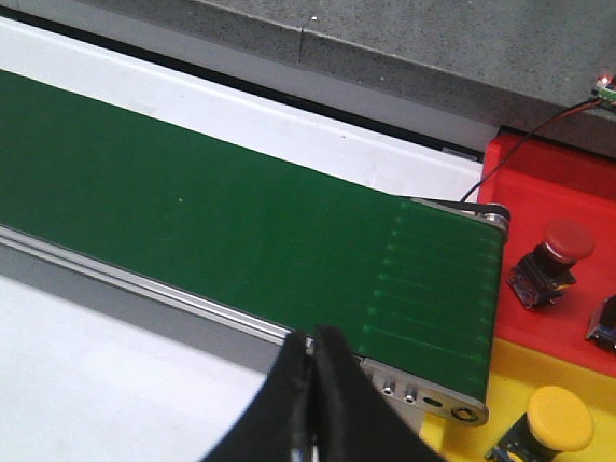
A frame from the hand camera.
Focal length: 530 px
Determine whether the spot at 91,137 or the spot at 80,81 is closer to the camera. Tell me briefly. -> the spot at 91,137
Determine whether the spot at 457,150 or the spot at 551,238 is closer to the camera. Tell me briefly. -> the spot at 551,238
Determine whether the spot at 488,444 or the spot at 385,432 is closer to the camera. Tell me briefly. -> the spot at 385,432
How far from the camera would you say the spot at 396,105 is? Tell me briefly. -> Its depth is about 56.6 centimeters.
